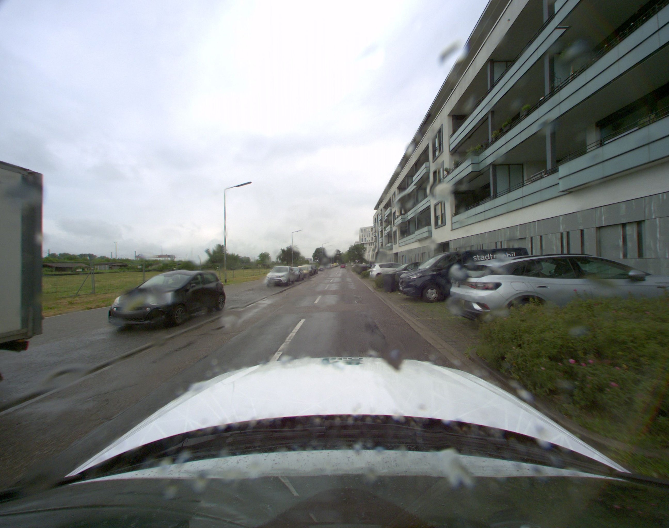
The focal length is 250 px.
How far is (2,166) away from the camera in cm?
312

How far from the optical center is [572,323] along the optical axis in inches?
115

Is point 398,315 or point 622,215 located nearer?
point 398,315

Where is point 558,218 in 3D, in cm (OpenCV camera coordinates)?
(1007, -198, 1148)

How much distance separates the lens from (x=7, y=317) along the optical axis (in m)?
3.16

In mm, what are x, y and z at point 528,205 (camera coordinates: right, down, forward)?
(10046, -2981, 13272)

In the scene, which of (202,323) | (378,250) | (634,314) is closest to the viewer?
(634,314)

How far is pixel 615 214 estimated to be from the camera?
911cm

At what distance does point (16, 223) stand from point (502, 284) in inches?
300

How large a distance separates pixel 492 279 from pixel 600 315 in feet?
6.58

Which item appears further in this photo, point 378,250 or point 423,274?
point 378,250

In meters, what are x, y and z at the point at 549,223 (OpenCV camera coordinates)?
(10.05, -1.86, 11.97)

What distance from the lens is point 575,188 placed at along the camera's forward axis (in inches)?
408

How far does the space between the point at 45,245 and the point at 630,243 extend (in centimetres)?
1524

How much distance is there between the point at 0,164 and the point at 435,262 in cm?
1031

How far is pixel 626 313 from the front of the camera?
125 inches

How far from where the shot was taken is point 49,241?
358cm

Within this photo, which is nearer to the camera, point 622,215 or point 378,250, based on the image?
point 622,215

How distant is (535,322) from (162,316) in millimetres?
7850

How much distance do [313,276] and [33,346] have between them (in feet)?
112

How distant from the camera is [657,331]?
8.11 feet

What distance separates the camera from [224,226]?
22.0 metres

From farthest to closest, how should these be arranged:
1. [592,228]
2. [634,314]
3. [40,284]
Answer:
[592,228] → [40,284] → [634,314]
